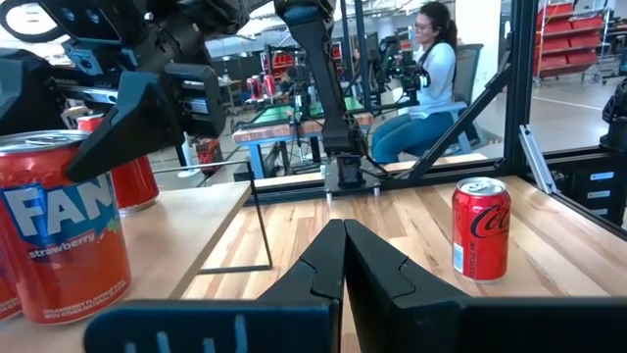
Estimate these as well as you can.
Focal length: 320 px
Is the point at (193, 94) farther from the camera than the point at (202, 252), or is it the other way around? The point at (202, 252), I'd say.
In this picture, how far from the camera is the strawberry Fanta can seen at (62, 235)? About 19.2 cm.
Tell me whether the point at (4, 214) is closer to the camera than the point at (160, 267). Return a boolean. true
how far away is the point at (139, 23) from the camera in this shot Approximately 23.1 cm.
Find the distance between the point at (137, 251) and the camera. Its depth is about 30.7 cm.
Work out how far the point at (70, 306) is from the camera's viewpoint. 20.5 cm or so.
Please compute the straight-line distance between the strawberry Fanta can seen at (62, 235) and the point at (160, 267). Just about 9.3 cm.
